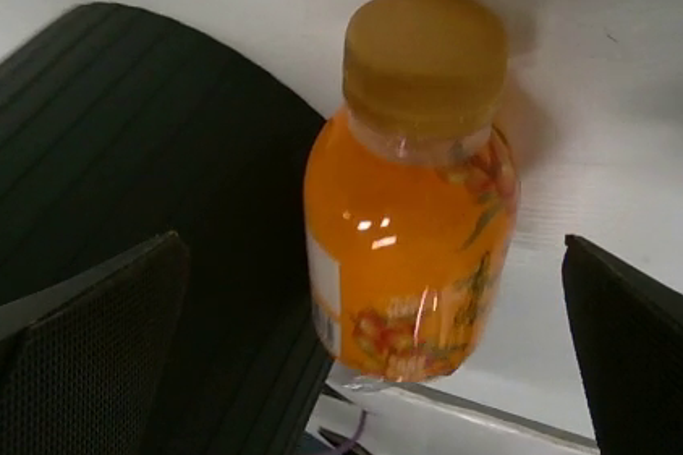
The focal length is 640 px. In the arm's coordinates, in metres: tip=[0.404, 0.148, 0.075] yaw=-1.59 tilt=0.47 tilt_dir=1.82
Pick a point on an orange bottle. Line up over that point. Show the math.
Orange bottle: at (411, 185)
Going straight down, the gripper lands at: (409, 179)
Offset right in the image ≈ 0.000 m
Offset up in the image ≈ -0.002 m
Image right, in the arm's axes = (cos(yaw), sin(yaw)) = (cos(-1.59), sin(-1.59)) = (-0.019, -1.000)
Image up, in the arm's axes = (-sin(yaw), cos(yaw)) = (1.000, -0.019)
Move = offset right × image right + offset up × image up = 0.000 × (-0.019, -1.000) + (-0.002) × (1.000, -0.019) = (-0.002, 0.000) m
Goal = tip + move = (0.404, 0.148) + (-0.002, 0.000) = (0.402, 0.148) m
Distance to move = √((-0.002)² + 0.000²) = 0.002 m
Lined up before moving (within 0.02 m)? 0.002 < 0.02, so yes
